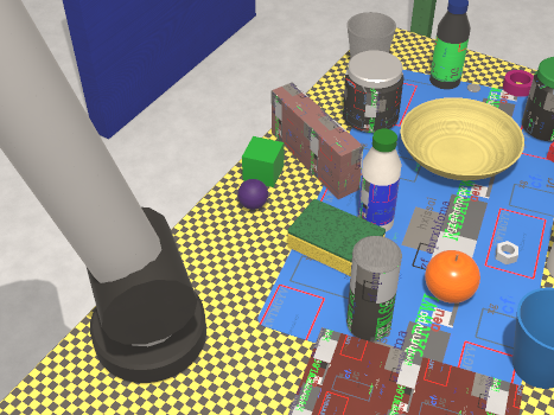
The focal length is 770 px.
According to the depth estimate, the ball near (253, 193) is 1051 mm from the camera.
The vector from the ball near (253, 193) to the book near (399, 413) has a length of 354 mm.
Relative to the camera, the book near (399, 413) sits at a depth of 849 mm.
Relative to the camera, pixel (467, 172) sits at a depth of 1122 mm.
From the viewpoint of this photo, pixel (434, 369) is 888 mm away.
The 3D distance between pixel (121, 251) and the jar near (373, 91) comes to 517 mm.
